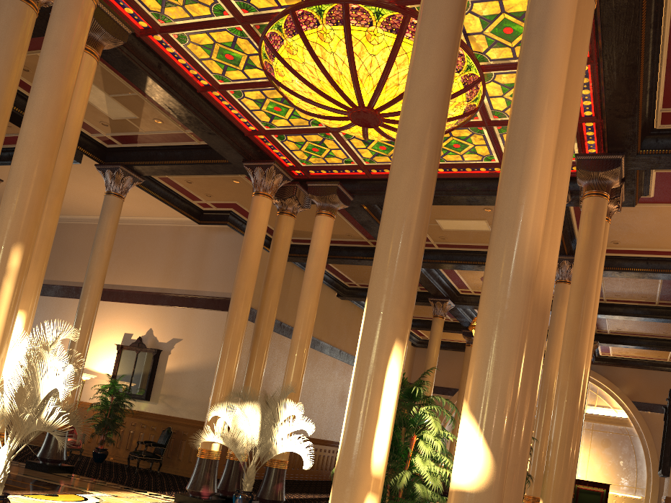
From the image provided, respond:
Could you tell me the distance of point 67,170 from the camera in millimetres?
7783

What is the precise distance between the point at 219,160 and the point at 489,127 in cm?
500

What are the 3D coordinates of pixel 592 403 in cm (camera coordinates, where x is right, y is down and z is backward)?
(1014, 584, -2316)

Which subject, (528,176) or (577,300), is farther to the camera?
(577,300)

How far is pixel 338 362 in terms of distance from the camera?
2061 centimetres

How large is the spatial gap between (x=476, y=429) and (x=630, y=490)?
2189 centimetres

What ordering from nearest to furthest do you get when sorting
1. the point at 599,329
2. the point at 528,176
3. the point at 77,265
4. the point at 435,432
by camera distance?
the point at 528,176 → the point at 435,432 → the point at 77,265 → the point at 599,329

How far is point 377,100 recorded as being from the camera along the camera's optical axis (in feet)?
27.2

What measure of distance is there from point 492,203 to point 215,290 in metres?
7.49

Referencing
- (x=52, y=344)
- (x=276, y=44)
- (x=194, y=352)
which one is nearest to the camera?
(x=52, y=344)

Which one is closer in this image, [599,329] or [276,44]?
[276,44]

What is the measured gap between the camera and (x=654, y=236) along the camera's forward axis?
11.8 m

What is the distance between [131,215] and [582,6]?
14242 millimetres

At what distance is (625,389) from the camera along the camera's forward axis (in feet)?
75.2

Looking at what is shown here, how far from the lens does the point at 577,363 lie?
8.08 meters

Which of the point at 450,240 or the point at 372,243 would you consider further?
the point at 372,243

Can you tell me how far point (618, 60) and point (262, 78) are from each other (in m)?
4.76

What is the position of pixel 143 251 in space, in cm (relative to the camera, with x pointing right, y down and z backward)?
(-496, 7, -1714)

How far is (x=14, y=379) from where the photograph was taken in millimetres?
6489

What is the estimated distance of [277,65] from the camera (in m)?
8.59

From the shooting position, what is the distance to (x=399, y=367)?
423cm

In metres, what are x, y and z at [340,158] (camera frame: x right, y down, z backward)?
(0.08, -1.57, -11.39)

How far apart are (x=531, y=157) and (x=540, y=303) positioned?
114 centimetres
